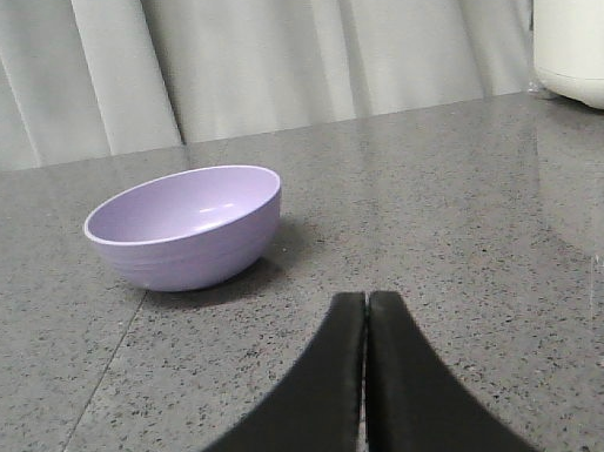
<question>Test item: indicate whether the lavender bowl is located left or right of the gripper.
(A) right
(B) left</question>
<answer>(B)</answer>
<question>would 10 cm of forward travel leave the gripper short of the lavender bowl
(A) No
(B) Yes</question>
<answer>(B)</answer>
